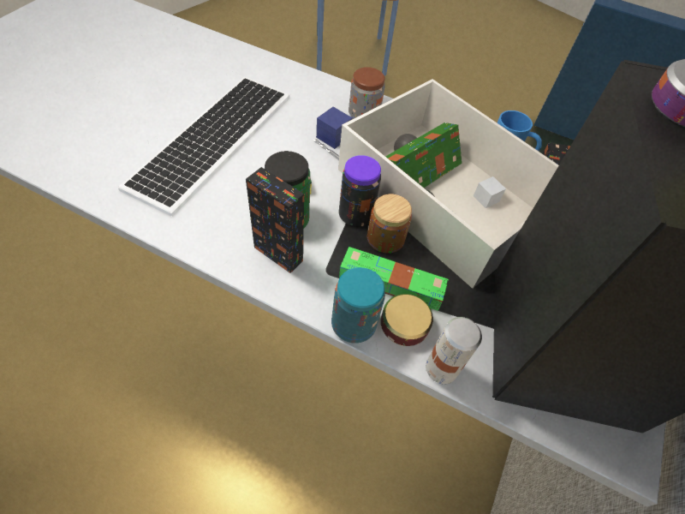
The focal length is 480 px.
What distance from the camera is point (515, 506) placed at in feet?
4.299

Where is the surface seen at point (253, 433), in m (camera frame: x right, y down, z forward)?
(-0.292, 0.583, 1.580)

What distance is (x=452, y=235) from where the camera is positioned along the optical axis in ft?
2.769

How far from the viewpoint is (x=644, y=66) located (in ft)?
1.792

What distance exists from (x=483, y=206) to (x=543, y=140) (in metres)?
1.822

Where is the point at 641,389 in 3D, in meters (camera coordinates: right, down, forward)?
(0.396, 0.175, 0.636)

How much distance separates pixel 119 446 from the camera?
1527mm

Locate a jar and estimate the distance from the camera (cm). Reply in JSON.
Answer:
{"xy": [389, 223], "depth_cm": 83.7}

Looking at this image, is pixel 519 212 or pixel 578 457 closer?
pixel 578 457

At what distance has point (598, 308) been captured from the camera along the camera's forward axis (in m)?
0.515

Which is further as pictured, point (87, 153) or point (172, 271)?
point (172, 271)

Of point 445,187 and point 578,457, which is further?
point 445,187

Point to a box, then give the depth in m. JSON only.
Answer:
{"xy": [399, 277], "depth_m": 0.837}

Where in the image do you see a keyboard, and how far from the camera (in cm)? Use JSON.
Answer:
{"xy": [204, 146], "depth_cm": 101.6}

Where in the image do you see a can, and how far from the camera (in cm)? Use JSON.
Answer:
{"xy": [406, 319], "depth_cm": 79.1}

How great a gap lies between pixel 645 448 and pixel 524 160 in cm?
54.4

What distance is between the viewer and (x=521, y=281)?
0.737m

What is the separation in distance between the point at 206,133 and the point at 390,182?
0.429 m

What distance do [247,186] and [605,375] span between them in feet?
1.889

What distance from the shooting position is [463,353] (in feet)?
2.190

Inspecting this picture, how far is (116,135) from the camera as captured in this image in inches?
40.95
